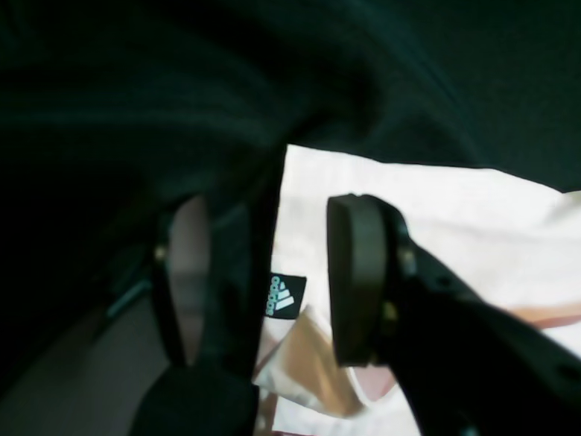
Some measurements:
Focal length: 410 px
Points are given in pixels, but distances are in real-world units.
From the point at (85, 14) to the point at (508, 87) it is 8 inches.
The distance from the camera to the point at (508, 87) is 8 inches.
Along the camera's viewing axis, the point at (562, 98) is 7 inches out.
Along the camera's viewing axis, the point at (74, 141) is 7 inches out.
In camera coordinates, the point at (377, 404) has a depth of 7 inches.
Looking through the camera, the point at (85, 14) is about 7 inches away.
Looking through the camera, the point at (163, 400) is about 7 inches away.
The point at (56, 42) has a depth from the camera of 7 inches.
